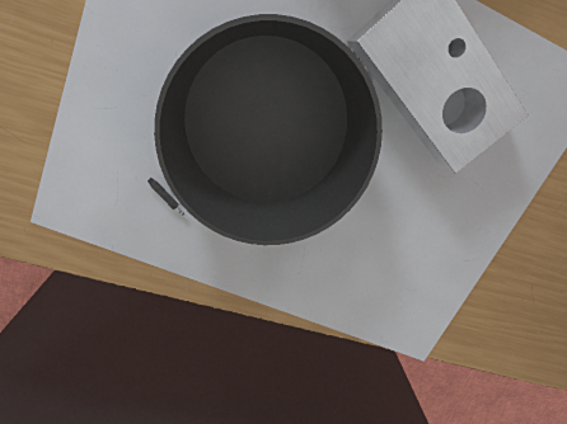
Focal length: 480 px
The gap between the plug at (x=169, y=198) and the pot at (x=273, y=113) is 34 mm.
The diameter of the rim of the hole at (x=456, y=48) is 14 mm.
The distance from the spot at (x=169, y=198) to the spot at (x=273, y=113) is 125 mm.
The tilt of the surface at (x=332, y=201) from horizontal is 84 deg.
